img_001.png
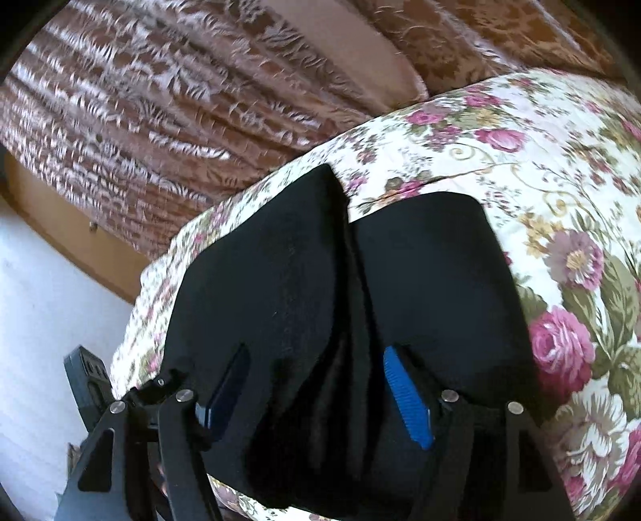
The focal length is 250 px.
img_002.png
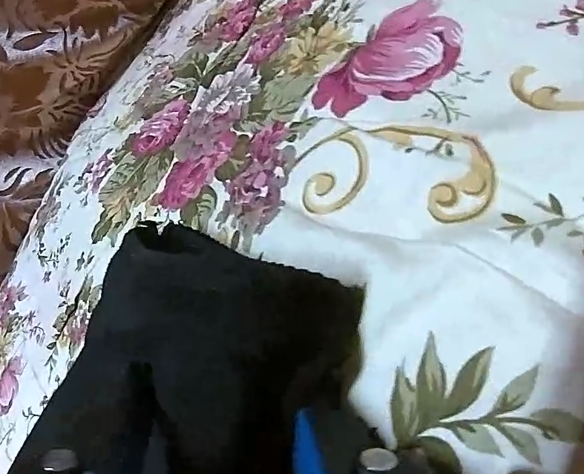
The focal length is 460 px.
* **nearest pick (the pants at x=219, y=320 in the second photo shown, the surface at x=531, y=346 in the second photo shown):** The surface at x=531, y=346 in the second photo shown.
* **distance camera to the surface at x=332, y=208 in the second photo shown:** 156 millimetres.
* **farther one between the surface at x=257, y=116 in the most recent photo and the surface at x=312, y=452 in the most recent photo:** The surface at x=257, y=116 in the most recent photo.
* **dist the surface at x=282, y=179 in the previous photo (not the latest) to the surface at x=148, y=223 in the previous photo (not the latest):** 593 millimetres.
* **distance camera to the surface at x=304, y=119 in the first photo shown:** 454 millimetres.
